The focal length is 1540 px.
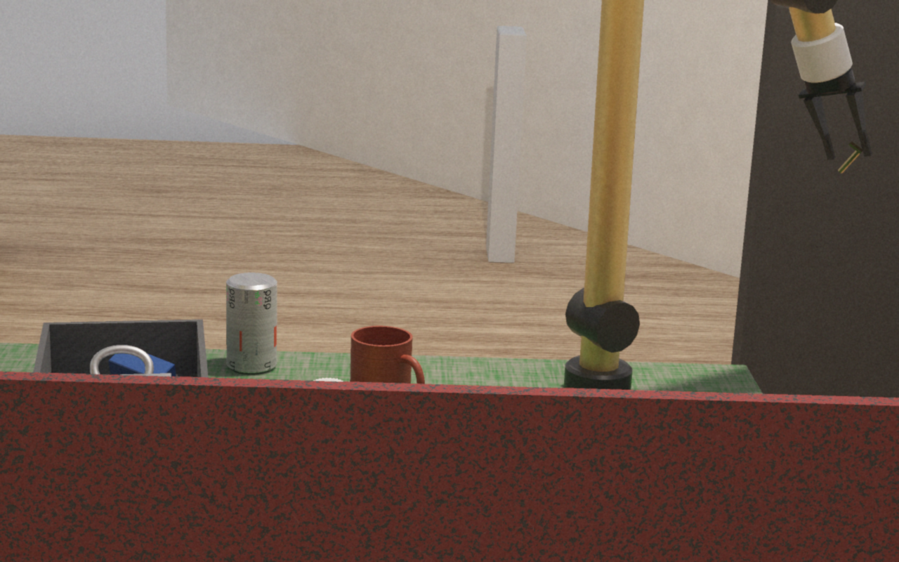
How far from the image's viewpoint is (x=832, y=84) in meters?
2.04

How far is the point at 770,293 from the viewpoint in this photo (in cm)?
305.7

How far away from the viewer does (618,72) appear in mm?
1859

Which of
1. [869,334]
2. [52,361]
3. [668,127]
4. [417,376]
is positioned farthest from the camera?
[668,127]

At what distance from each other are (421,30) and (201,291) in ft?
5.58

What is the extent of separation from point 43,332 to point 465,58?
3.84 m

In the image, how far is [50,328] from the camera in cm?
194.7

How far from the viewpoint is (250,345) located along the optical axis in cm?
199.6

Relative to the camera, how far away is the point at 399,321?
4.32 meters

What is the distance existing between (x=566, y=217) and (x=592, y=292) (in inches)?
135.19

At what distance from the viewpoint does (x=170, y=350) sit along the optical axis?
78.10 inches

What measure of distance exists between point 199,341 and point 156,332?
9.2 centimetres

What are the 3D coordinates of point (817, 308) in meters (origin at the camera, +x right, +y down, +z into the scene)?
(0.734, 0.054, 3.069)

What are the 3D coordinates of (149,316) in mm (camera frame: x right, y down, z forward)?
(-833, 99, 4272)

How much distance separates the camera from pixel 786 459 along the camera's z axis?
1423 millimetres

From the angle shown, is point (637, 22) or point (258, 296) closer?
point (637, 22)

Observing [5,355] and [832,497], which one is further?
[5,355]

